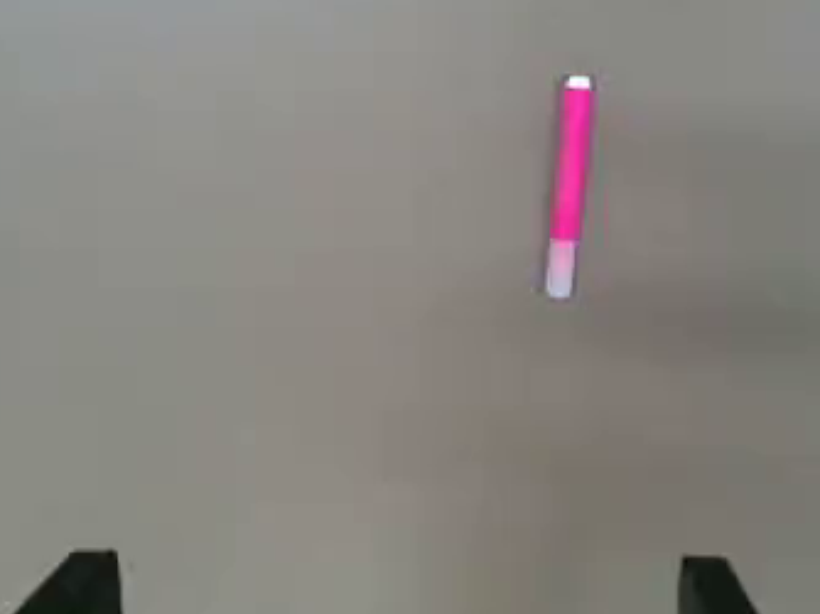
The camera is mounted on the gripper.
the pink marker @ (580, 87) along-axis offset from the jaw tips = 16 in.
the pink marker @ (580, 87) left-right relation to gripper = Right.
